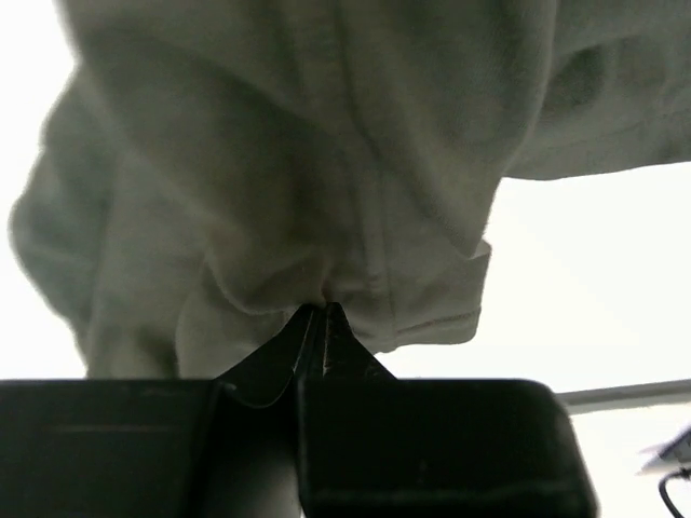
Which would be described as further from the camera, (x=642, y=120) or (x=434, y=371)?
(x=434, y=371)

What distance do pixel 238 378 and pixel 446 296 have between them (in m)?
0.106

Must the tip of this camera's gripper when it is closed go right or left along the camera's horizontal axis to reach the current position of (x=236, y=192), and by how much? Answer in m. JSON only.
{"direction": "left", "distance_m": 0.023}

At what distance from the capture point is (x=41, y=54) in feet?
0.357

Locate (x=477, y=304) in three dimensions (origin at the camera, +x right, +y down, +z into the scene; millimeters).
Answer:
(58, 17, 176)

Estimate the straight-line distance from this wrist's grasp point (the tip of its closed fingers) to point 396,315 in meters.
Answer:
0.034

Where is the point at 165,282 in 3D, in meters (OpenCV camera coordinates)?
(-0.060, 0.007, 0.148)

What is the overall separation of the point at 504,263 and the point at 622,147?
0.212ft

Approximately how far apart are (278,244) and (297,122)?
3.8 cm

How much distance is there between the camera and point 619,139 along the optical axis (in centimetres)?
12.7

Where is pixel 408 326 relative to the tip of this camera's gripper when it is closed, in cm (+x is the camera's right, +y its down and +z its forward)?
(3.5, 0.9, 2.4)

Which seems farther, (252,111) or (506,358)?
(506,358)

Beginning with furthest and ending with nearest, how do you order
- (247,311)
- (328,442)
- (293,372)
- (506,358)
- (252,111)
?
(506,358) > (247,311) > (252,111) > (293,372) > (328,442)

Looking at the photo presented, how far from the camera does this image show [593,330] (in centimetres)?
22.3

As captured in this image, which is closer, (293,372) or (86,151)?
(293,372)

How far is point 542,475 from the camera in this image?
0.030 metres

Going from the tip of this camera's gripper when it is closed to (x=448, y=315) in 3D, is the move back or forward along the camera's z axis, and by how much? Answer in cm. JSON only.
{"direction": "forward", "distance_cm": 2.7}

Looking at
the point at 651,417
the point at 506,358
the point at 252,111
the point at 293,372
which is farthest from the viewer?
the point at 651,417

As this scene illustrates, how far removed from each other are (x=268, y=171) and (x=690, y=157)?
0.130 m

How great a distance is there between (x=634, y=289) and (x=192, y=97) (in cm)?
21.1

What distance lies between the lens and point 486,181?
124 millimetres

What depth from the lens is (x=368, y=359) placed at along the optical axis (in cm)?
9.2

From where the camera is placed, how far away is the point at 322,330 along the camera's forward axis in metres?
0.113

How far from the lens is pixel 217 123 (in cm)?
10.8

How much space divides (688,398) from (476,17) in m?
0.330

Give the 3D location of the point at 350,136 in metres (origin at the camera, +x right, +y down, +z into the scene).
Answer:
(0.004, -0.034, 0.114)

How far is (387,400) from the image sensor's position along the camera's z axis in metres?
0.033
